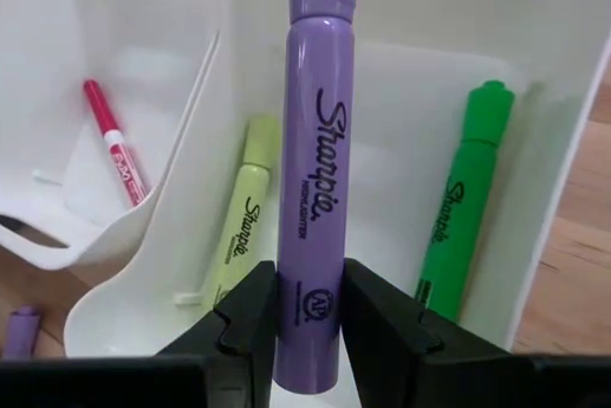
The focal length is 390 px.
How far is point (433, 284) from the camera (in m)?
0.151
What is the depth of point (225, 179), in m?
0.202
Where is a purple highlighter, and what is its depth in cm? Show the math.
Pixel: (314, 174)
Opposite edges: (282, 193), (348, 196)
Size in the image = √((348 - 282)² + (196 - 193)²) = 66 px
Actual size ≈ 1.5 cm
Distance = focal length · actual size / size in the image = 390 · 1.5 / 66 = 8.9 cm
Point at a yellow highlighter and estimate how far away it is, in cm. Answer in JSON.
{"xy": [245, 221], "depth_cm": 19.3}
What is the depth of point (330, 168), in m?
0.087
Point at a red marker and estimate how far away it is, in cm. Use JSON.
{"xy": [115, 143], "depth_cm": 24.1}
